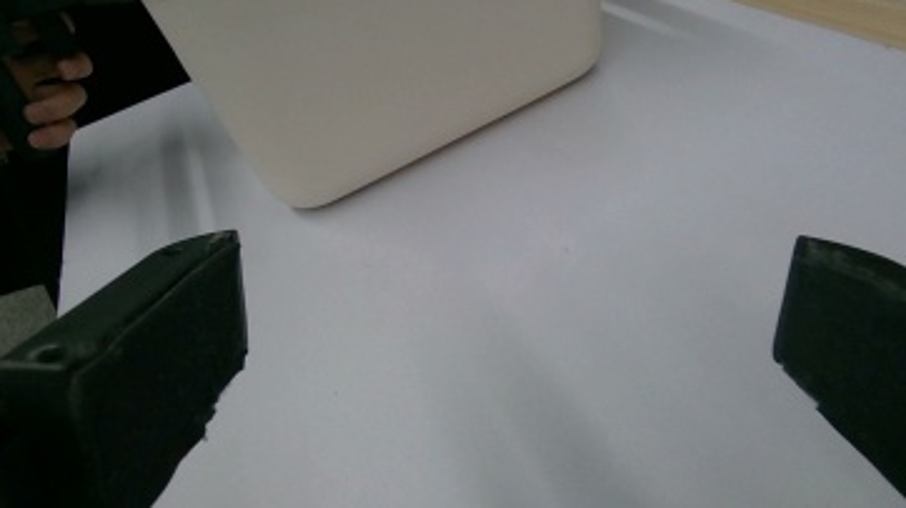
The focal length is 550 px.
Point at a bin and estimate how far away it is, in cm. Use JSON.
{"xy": [401, 31], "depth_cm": 28.0}
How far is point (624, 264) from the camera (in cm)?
25.2
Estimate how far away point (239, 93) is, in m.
0.267
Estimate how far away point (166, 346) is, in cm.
6.9
